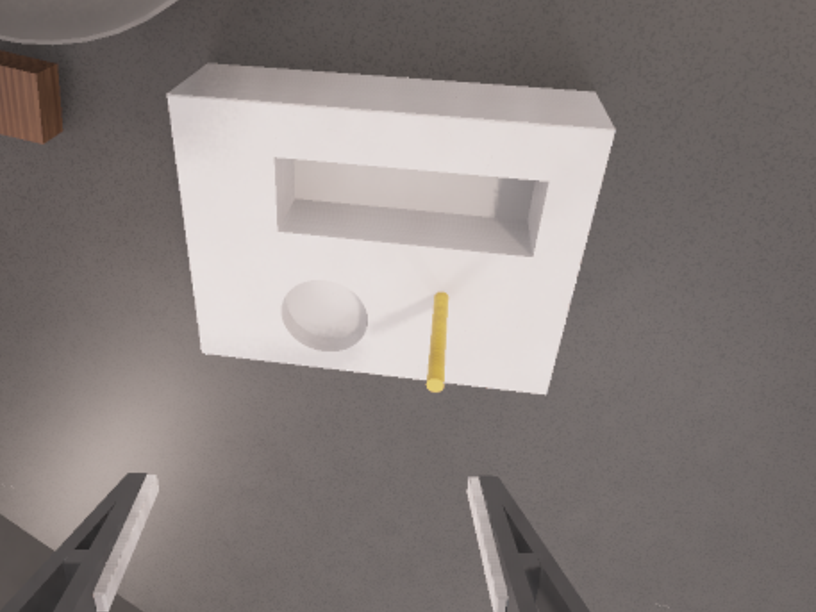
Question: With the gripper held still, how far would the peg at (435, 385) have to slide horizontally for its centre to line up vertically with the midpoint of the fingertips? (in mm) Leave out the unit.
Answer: 28

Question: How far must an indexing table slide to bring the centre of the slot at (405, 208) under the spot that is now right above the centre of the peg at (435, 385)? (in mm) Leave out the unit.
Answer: 37

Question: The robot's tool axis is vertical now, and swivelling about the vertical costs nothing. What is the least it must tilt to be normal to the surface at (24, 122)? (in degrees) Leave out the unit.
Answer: 0

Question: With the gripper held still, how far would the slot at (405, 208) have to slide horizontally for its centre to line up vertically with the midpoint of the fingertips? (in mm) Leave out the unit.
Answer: 32

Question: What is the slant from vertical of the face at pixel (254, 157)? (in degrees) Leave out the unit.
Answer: 90

